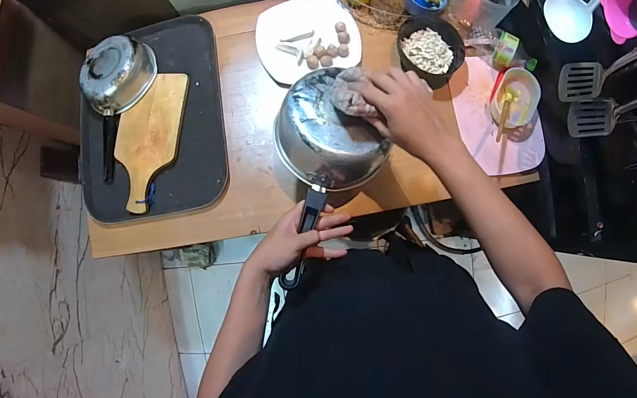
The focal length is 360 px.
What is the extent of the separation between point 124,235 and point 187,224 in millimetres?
151

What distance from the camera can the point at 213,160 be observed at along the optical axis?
0.701m

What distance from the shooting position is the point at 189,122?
0.714 meters

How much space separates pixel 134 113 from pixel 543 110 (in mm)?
914

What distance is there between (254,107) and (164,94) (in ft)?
0.656

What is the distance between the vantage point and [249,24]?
0.729 m

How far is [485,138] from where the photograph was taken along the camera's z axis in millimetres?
729

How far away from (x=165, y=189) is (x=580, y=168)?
2.742ft

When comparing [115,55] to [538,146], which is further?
[538,146]

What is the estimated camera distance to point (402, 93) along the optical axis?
0.419m

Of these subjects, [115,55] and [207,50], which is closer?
[115,55]

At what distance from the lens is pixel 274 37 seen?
727 mm

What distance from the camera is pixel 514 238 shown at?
38.0cm

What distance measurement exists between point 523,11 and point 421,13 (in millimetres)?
243

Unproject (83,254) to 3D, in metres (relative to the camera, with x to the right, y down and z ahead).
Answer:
(-0.702, 0.168, 0.904)

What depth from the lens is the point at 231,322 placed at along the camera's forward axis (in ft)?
1.439

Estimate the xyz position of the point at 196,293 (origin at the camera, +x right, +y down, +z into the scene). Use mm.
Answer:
(-504, 394, 1397)

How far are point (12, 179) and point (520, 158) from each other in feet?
3.923

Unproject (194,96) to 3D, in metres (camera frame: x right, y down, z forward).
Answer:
(-0.265, -0.220, 0.716)

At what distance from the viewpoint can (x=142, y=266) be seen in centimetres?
127.1
